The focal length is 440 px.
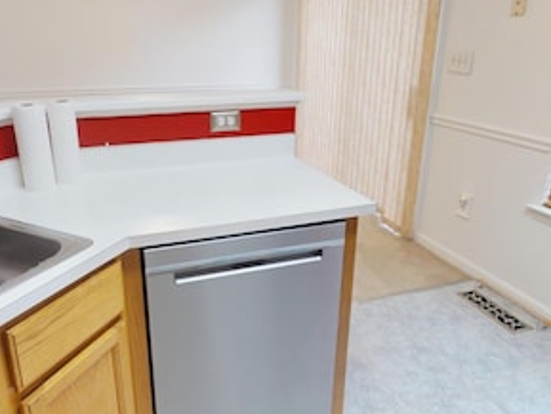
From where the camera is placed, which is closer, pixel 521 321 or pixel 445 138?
pixel 521 321

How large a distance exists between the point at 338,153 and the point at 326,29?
3.55ft

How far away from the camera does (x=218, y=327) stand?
4.16 feet

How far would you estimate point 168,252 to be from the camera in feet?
3.72

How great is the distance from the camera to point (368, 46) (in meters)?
3.29

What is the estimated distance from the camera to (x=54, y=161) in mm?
1396

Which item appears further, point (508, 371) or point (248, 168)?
point (508, 371)

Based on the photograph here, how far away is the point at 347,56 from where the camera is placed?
3.59 meters

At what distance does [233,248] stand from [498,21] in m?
1.99

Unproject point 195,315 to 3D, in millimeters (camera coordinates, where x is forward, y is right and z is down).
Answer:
(1225, -225, 293)

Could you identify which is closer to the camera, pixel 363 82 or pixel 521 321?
pixel 521 321

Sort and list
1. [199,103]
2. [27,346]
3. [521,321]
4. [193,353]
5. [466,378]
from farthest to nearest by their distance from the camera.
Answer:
[521,321] → [466,378] → [199,103] → [193,353] → [27,346]

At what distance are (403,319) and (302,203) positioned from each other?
49.2 inches

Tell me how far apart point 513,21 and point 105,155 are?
2.05 meters

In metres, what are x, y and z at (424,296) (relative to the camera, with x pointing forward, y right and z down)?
(2.49, 0.79, 0.47)

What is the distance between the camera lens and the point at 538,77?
7.10 feet

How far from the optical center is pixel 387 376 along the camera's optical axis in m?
1.92

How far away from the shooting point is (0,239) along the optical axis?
3.75 ft

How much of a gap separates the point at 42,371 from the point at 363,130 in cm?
299

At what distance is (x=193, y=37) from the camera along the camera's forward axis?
4.12 m

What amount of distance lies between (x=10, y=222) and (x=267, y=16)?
3.78 metres

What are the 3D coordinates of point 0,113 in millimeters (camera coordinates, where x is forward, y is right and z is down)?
(1274, -833, -285)

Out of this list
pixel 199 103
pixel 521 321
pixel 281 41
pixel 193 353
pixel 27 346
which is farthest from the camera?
pixel 281 41
